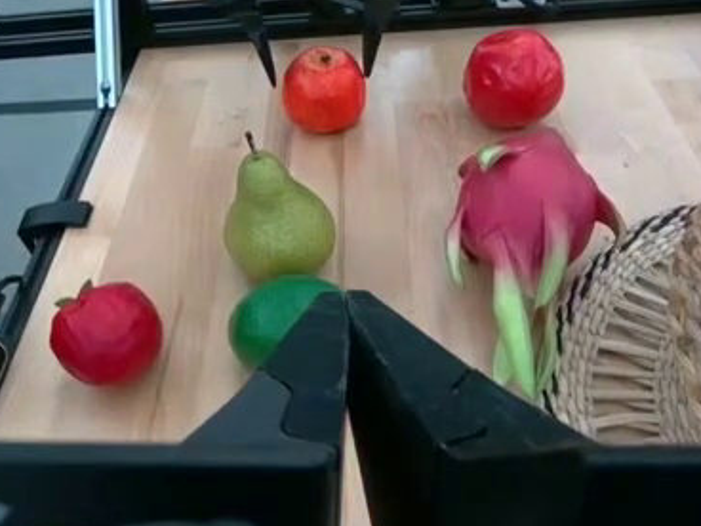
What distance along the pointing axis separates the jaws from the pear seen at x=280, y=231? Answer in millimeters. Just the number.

277

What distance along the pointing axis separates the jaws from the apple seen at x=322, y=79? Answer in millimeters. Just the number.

426

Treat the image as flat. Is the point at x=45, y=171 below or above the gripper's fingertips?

above

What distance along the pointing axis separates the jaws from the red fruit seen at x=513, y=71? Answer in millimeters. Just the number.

402

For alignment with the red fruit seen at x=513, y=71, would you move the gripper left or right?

right

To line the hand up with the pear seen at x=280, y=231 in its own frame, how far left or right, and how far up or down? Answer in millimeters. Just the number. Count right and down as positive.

(-11, 99)

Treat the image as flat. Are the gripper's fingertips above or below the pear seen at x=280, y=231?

below

